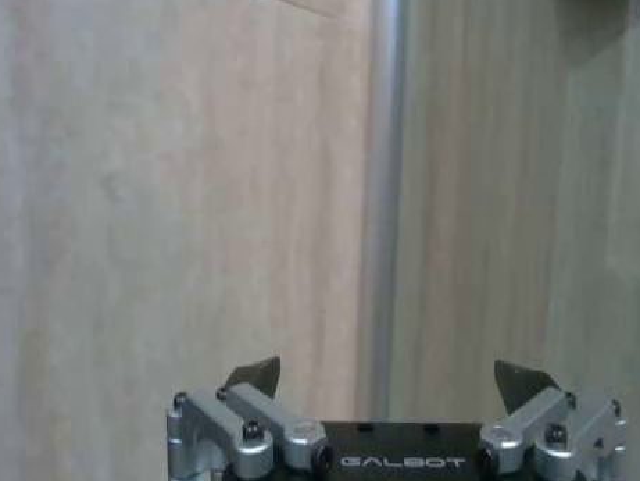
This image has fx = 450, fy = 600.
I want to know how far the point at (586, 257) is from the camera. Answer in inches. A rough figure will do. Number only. 21
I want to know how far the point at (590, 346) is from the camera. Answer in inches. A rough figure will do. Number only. 21
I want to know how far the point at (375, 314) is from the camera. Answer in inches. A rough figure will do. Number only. 26
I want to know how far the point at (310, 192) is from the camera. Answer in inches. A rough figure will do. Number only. 23
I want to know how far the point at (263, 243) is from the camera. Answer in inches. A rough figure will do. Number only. 21
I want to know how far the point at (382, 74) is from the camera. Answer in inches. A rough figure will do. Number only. 25
